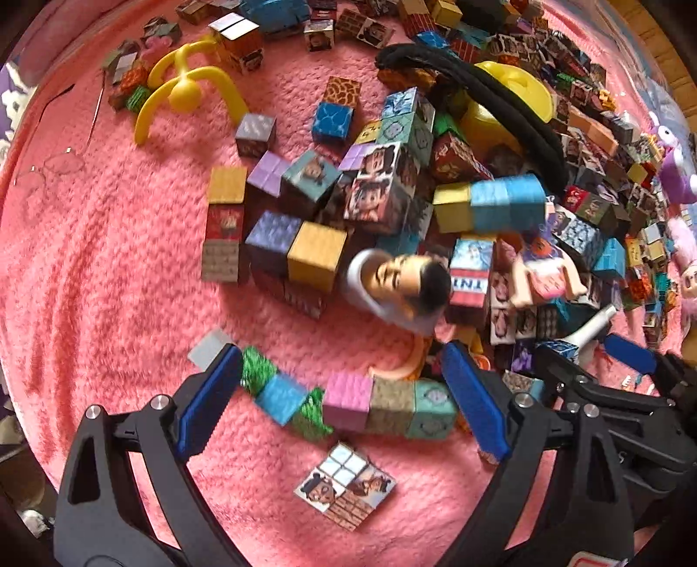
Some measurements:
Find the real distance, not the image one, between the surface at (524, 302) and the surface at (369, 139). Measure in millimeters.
around 120 millimetres
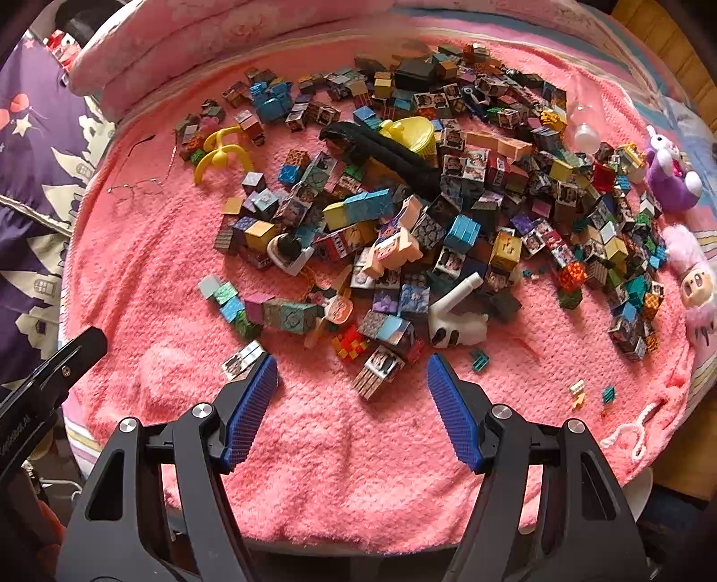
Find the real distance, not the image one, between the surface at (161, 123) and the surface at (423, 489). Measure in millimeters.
around 667 millimetres
